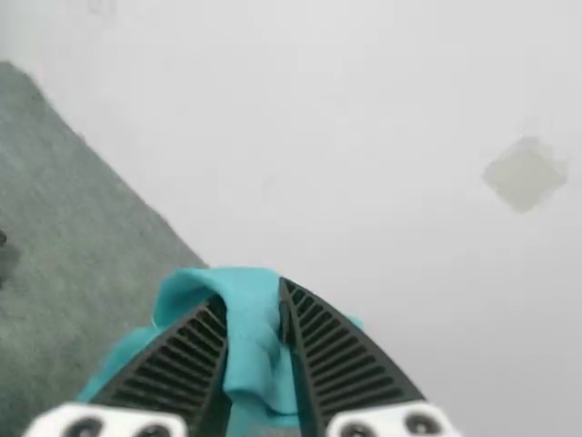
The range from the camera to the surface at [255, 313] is 116 millimetres.
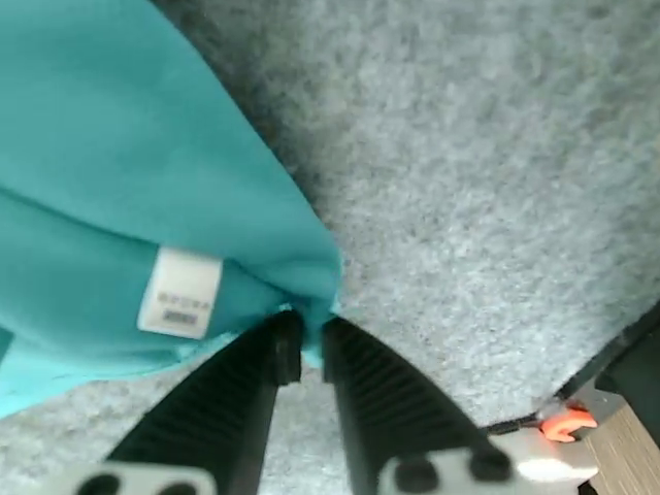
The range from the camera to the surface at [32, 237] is 98 millimetres.
